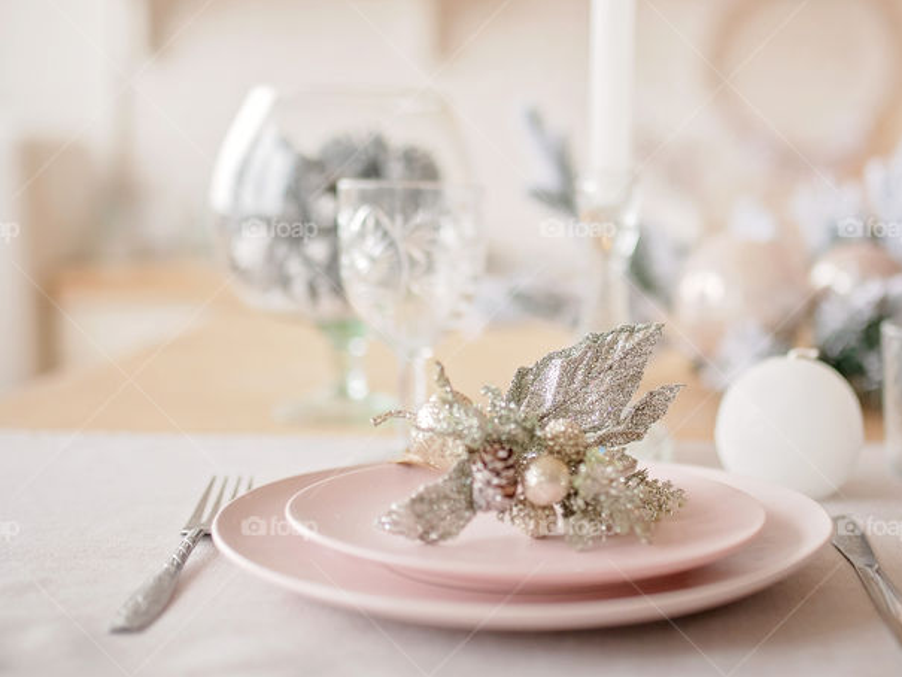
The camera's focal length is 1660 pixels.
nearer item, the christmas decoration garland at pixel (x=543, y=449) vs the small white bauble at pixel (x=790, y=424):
the christmas decoration garland
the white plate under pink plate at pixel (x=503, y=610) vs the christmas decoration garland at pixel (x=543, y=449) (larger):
the white plate under pink plate
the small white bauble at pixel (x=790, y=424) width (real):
81 mm
